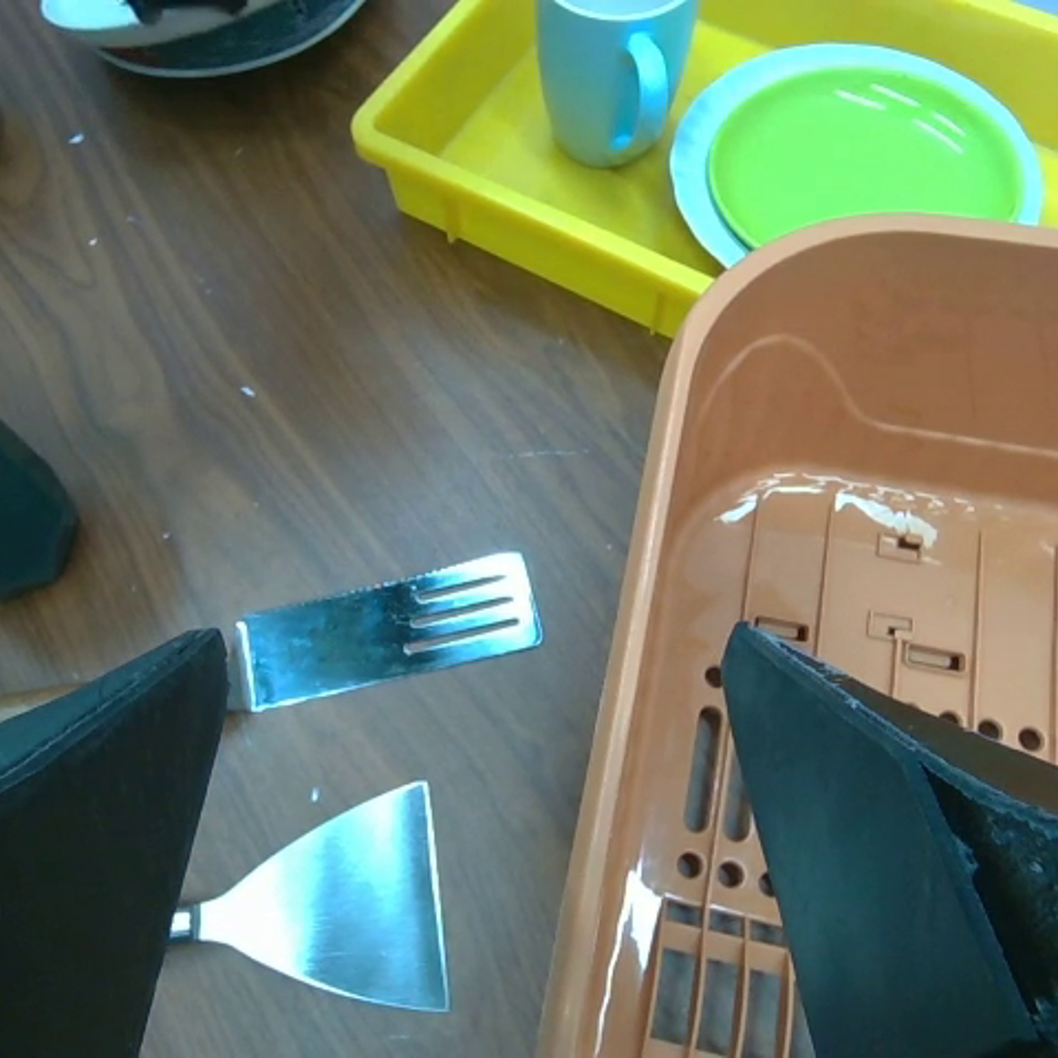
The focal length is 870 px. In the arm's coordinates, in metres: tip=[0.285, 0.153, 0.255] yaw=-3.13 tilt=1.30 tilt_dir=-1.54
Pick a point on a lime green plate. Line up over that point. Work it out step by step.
Lime green plate: pixel (843, 142)
Where the gripper would land: (513, 814)
Offset right in the picture ≈ 0.178 m
Offset up in the picture ≈ 0.328 m
Picture right, in the arm's axes = (cos(yaw), sin(yaw)) = (cos(-3.13), sin(-3.13)) = (-1.000, -0.012)
Picture up, in the arm's axes = (-sin(yaw), cos(yaw)) = (0.012, -1.000)
Move = offset right × picture right + offset up × picture up = 0.178 × (-1.000, -0.012) + 0.328 × (0.012, -1.000) = (-0.174, -0.330) m
Goal = tip + move = (0.285, 0.153) + (-0.174, -0.330) = (0.111, -0.177) m
Length of the move = √((-0.174)² + (-0.330)²) = 0.373 m
Lined up before moving (within 0.02 m)? 0.373 ≥ 0.02, so no
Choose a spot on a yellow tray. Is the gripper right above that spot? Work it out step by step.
Yellow tray: pixel (455, 131)
Where the gripper would land: (513, 814)
Offset right in the picture ≈ -0.028 m
Offset up in the picture ≈ 0.382 m
Picture right, in the arm's axes = (cos(yaw), sin(yaw)) = (cos(-3.13), sin(-3.13)) = (-1.000, -0.012)
Picture up, in the arm's axes = (-sin(yaw), cos(yaw)) = (0.012, -1.000)
Move = offset right × picture right + offset up × picture up = -0.028 × (-1.000, -0.012) + 0.382 × (0.012, -1.000) = (0.033, -0.382) m
Goal = tip + move = (0.285, 0.153) + (0.033, -0.382) = (0.318, -0.229) m
Length of the move = √(0.033² + (-0.382)²) = 0.383 m
Lined up (within 0.02 m)? 0.383 ≥ 0.02, so no
